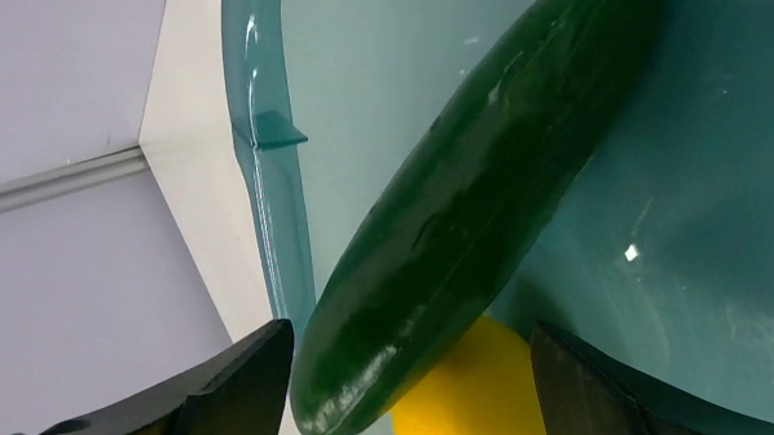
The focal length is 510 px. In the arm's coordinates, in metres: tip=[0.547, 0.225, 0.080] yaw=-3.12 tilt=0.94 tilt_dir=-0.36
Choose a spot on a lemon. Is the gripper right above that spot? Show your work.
Lemon: at (470, 434)
Spot straight below the gripper: (410, 330)
Gap right in the image ≈ 0.014 m
Gap up in the image ≈ -0.042 m
Image right, in the arm's axes = (cos(yaw), sin(yaw)) = (cos(-3.12), sin(-3.12)) = (-1.000, -0.022)
Image up, in the arm's axes = (-sin(yaw), cos(yaw)) = (0.022, -1.000)
Move = gap right * image right + gap up * image up = 0.014 * (-1.000, -0.022) + (-0.042) * (0.022, -1.000) = (-0.015, 0.042) m
Target = tip + move = (0.547, 0.225) + (-0.015, 0.042) = (0.532, 0.267) m
Length of the move = sqrt((-0.015)^2 + 0.042^2) = 0.045 m
Lined up (within 0.02 m)? 0.045 >= 0.02, so no
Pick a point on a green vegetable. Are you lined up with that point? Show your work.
Green vegetable: at (467, 203)
Spot straight below the gripper: (410, 330)
Gap right in the image ≈ 0.009 m
Gap up in the image ≈ 0.041 m
Image right, in the arm's axes = (cos(yaw), sin(yaw)) = (cos(-3.12), sin(-3.12)) = (-1.000, -0.022)
Image up, in the arm's axes = (-sin(yaw), cos(yaw)) = (0.022, -1.000)
Move = gap right * image right + gap up * image up = 0.009 * (-1.000, -0.022) + 0.041 * (0.022, -1.000) = (-0.008, -0.041) m
Target = tip + move = (0.547, 0.225) + (-0.008, -0.041) = (0.539, 0.184) m
Length of the move = sqrt((-0.008)^2 + (-0.041)^2) = 0.042 m
Lined up (within 0.02 m)? 0.042 >= 0.02, so no
